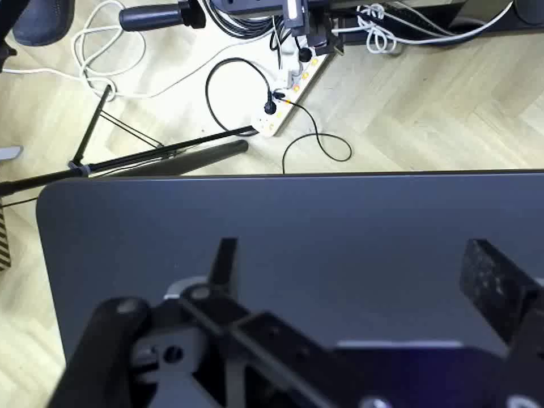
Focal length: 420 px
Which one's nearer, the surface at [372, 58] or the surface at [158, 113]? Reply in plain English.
The surface at [372, 58] sits closer.

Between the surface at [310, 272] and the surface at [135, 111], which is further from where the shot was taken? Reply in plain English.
The surface at [135, 111], by depth.

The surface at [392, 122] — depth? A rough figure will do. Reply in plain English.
Approximately 4 feet.

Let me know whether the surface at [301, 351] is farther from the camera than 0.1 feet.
Yes.

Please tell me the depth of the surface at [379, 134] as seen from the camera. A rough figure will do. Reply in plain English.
4 feet or so.

